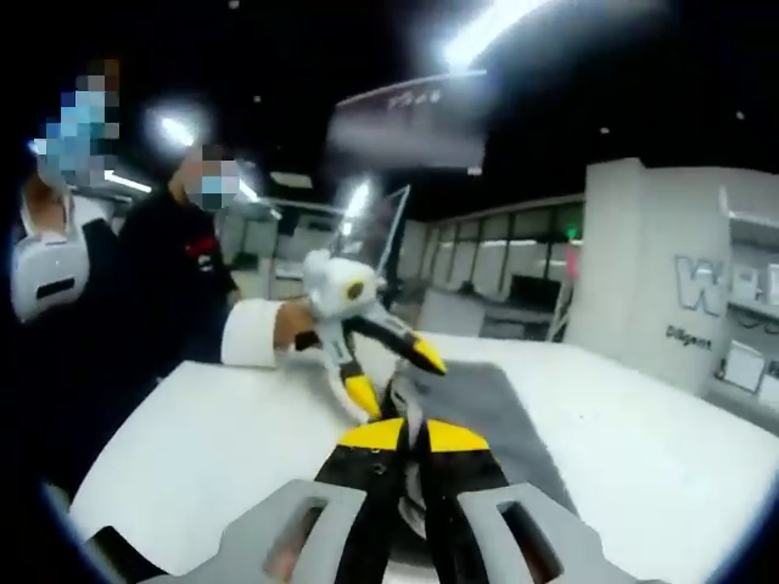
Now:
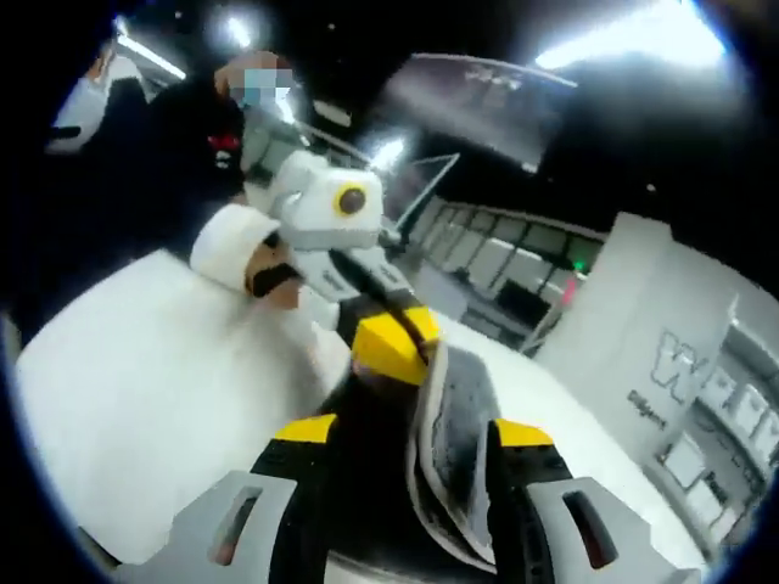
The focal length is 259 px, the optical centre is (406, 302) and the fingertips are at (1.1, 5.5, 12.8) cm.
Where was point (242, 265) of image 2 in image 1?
[268, 347]
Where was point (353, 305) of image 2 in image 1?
[354, 364]
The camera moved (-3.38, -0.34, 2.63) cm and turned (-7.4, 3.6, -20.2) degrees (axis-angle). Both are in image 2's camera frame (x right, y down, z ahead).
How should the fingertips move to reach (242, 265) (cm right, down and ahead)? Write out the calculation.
Same point in image 1: (268, 347)
Lens distortion: too large to triangulate
Depth ~ 23.2 cm
Right of the camera ~ -17.3 cm
Down from the camera ~ -3.9 cm
From the fingertips = (right, down, depth) - fingertips = (-17.3, -3.9, 23.2) - (1.1, 5.5, 12.8) = (-18.4, -9.4, 10.4) cm
Between the fingers? no
